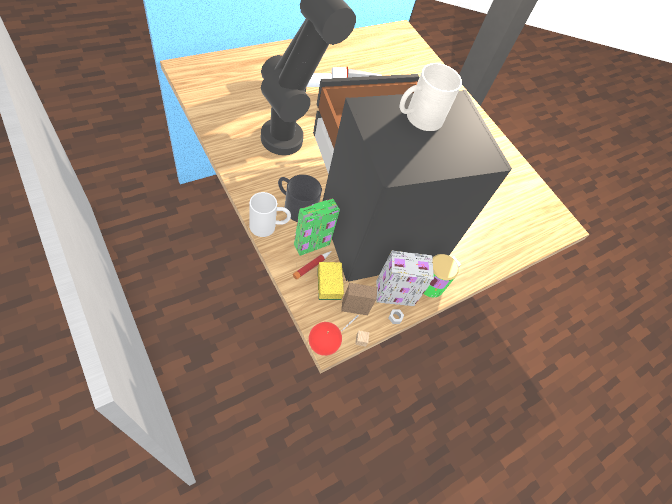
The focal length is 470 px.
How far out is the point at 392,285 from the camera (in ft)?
3.62

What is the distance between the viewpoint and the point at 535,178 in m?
1.51

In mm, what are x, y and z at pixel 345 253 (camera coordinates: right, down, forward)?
(25, 4, 1170)

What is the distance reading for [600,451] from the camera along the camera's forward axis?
66.98 inches

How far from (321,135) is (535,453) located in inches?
53.52

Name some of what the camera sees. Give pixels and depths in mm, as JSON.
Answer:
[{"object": "mug", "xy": [300, 191], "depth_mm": 1296}, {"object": "marker", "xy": [310, 265], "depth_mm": 1190}, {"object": "box", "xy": [359, 299], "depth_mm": 1092}]

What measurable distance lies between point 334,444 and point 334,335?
70.0cm

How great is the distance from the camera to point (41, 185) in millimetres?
709

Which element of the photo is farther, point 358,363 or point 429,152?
point 358,363

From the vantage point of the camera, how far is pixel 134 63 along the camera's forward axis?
7.623 ft

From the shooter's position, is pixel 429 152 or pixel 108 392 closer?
pixel 108 392

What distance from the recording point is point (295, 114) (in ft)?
4.16

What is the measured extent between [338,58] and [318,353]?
1084 mm

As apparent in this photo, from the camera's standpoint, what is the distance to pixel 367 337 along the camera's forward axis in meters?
1.11

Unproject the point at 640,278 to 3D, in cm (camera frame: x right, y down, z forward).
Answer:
(146.2, 12.8, 215.7)

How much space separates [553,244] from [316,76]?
2.894ft

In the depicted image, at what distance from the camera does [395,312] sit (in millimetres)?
1168

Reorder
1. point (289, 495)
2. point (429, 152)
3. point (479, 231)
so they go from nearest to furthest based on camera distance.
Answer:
point (429, 152) < point (479, 231) < point (289, 495)
